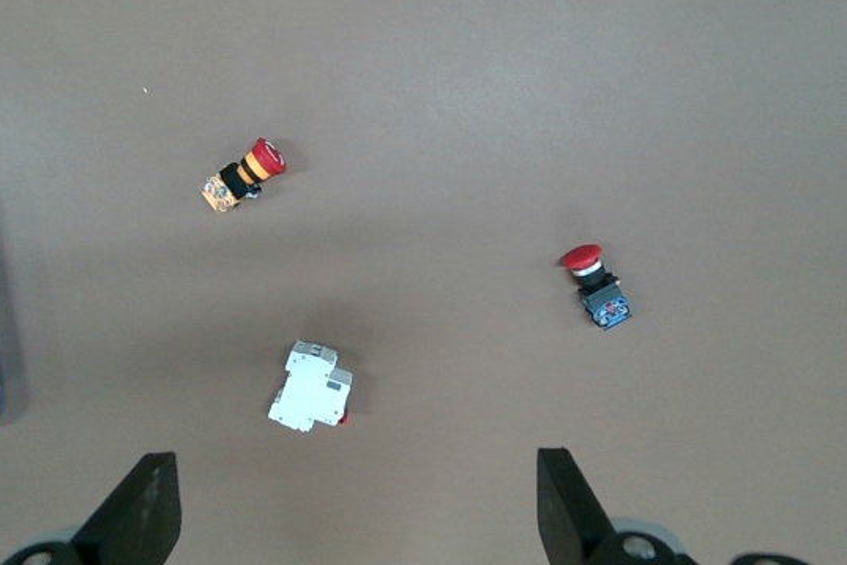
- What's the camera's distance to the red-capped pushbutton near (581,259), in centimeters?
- 57.4 cm
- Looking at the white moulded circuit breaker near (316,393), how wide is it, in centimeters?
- 5.9 cm
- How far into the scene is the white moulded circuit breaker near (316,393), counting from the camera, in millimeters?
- 589 mm
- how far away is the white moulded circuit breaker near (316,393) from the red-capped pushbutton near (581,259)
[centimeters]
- 28.3 cm
